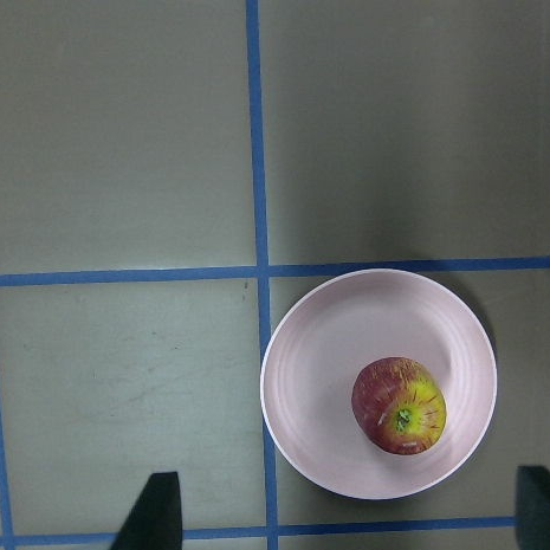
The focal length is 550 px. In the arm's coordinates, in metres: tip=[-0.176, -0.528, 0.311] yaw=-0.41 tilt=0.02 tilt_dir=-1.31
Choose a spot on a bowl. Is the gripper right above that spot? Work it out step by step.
Bowl: pixel (364, 316)
Going straight down, the gripper lands at: (310, 310)
Gap right in the picture ≈ 0.046 m
Gap up in the picture ≈ -0.007 m
Picture right, in the arm's axes = (cos(yaw), sin(yaw)) = (cos(-0.41), sin(-0.41)) = (0.917, -0.399)
Picture up, in the arm's axes = (-sin(yaw), cos(yaw)) = (0.399, 0.917)
Move = gap right × picture right + gap up × picture up = 0.046 × (0.917, -0.399) + (-0.007) × (0.399, 0.917) = (0.039, -0.025) m
Target = tip + move = (-0.176, -0.528) + (0.039, -0.025) = (-0.137, -0.553) m
Length of the move = √(0.039² + (-0.025)²) = 0.046 m
Lined up (within 0.02 m)? 0.046 ≥ 0.02, so no
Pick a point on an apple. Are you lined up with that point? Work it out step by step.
Apple: pixel (396, 399)
Going straight down, the gripper lands at: (310, 310)
Gap right in the picture ≈ 0.061 m
Gap up in the picture ≈ -0.058 m
Picture right, in the arm's axes = (cos(yaw), sin(yaw)) = (cos(-0.41), sin(-0.41)) = (0.917, -0.399)
Picture up, in the arm's axes = (-sin(yaw), cos(yaw)) = (0.399, 0.917)
Move = gap right × picture right + gap up × picture up = 0.061 × (0.917, -0.399) + (-0.058) × (0.399, 0.917) = (0.033, -0.078) m
Target = tip + move = (-0.176, -0.528) + (0.033, -0.078) = (-0.143, -0.606) m
Length of the move = √(0.033² + (-0.078)²) = 0.085 m
Lined up (within 0.02 m)? 0.085 ≥ 0.02, so no
